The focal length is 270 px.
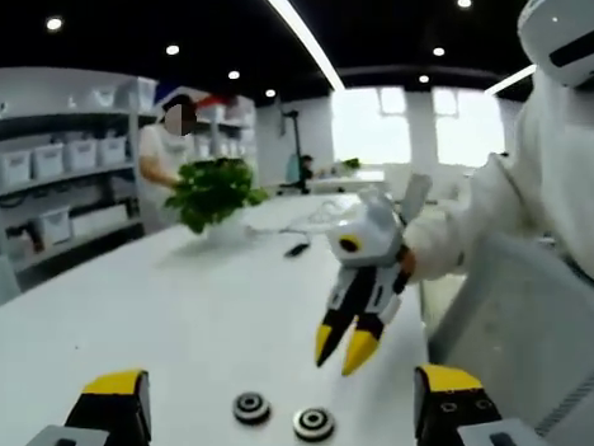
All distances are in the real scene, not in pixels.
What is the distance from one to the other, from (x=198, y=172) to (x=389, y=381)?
33.10 inches

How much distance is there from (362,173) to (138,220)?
3.59m

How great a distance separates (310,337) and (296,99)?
583.5cm

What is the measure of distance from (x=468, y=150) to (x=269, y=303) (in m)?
5.58

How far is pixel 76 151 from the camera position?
1.59m

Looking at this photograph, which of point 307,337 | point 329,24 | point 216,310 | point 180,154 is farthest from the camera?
point 329,24

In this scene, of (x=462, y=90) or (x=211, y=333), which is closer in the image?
(x=211, y=333)

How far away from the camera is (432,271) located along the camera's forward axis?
345mm

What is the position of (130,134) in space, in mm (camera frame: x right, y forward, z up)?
(-1594, 2162, 905)

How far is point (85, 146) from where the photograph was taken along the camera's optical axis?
166.6 centimetres

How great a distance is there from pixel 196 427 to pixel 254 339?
0.18 meters

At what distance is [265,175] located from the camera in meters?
5.60

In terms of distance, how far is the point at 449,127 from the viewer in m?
4.59

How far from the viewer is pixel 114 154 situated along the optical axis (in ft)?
6.41

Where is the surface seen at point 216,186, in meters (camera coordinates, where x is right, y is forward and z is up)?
(-0.258, 0.840, 0.122)

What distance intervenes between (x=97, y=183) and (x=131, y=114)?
84.4cm

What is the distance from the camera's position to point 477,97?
165.62 inches

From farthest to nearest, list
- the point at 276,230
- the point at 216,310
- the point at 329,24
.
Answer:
1. the point at 329,24
2. the point at 276,230
3. the point at 216,310

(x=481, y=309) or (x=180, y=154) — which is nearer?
(x=481, y=309)

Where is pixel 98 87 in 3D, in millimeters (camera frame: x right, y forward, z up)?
(-1740, 1712, 1286)

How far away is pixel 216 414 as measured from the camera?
246 mm

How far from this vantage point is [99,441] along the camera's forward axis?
0.04m

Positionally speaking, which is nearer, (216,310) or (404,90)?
(216,310)
